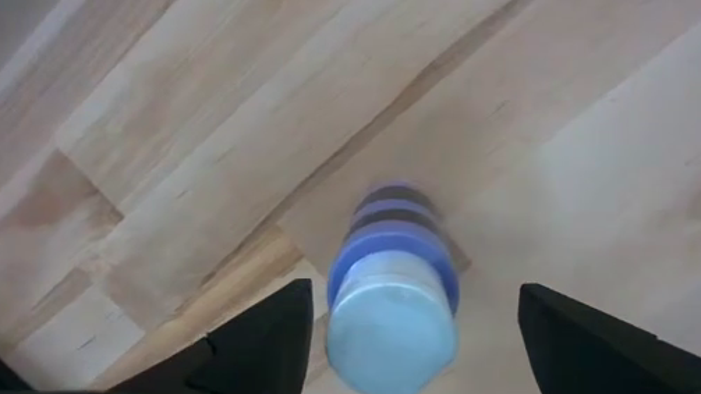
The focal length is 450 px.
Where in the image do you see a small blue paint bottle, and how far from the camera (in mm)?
[392,308], 86 mm

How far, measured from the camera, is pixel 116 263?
0.203 meters

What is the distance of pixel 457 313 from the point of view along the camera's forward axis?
0.190m

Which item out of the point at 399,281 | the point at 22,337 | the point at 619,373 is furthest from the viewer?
the point at 22,337

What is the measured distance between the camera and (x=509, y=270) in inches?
7.21

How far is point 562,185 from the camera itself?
17.4 cm

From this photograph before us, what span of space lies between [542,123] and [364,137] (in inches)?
2.71

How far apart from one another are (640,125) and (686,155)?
0.022 m

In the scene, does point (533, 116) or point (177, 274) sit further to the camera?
point (177, 274)

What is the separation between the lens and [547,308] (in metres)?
0.089

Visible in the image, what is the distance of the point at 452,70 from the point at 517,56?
2.4 centimetres

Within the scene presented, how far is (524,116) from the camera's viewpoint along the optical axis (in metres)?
0.170

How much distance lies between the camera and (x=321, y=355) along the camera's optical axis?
0.660ft

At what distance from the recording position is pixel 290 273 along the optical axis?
7.66 inches

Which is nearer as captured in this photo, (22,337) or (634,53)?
(634,53)

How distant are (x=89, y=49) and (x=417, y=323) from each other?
0.563 feet

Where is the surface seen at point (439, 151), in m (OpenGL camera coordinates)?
(0.035, 0.018, -0.177)

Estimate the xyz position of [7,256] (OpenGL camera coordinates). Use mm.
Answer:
(-153, -27, -208)
